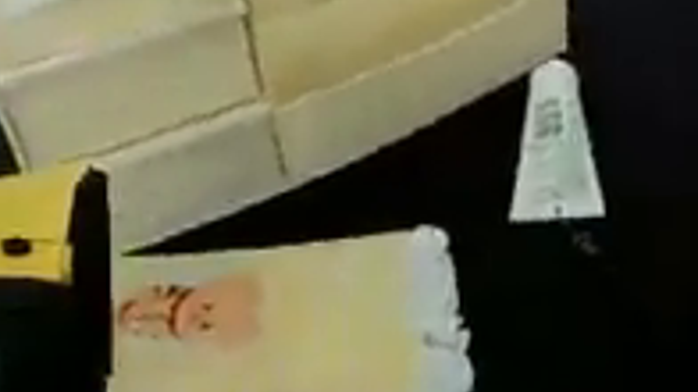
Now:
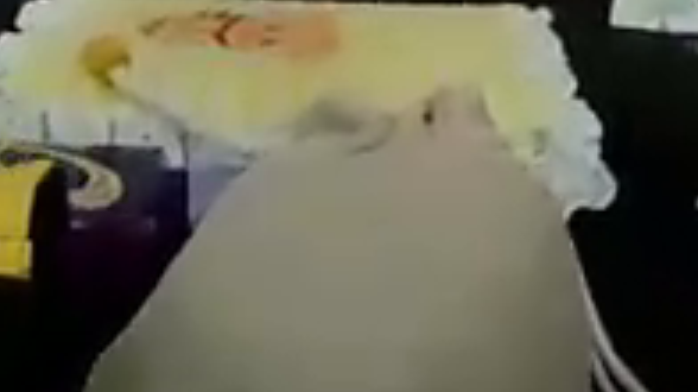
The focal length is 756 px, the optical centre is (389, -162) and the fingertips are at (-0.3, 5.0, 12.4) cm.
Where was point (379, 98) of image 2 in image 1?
[295, 381]
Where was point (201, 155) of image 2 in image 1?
out of view
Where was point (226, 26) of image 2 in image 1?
[175, 307]
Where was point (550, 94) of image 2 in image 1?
[433, 351]
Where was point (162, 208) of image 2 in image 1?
out of view
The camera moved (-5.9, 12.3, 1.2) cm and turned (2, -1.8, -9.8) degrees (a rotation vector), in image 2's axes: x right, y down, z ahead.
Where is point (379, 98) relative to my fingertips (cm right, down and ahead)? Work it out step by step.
Match in image 1: (295, 381)
Lens distortion: too large to triangulate
Estimated depth: about 20.2 cm
Right of the camera: about -0.3 cm
Down from the camera: about 7.2 cm
Offset = (right, down, depth) - fingertips = (-0.3, 7.2, 20.2) - (-0.3, 5.0, 12.4) = (0.0, 2.2, 7.8) cm
Is that point where the fingertips would close? no
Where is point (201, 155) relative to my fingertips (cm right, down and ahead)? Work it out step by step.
Match in image 1: out of view, so can't triangulate
Estimated depth: about 16.9 cm
Right of the camera: about -4.6 cm
Down from the camera: about 7.7 cm
Offset = (right, down, depth) - fingertips = (-4.6, 7.7, 16.9) - (-0.3, 5.0, 12.4) = (-4.3, 2.7, 4.5) cm
Is that point where the fingertips would close? no
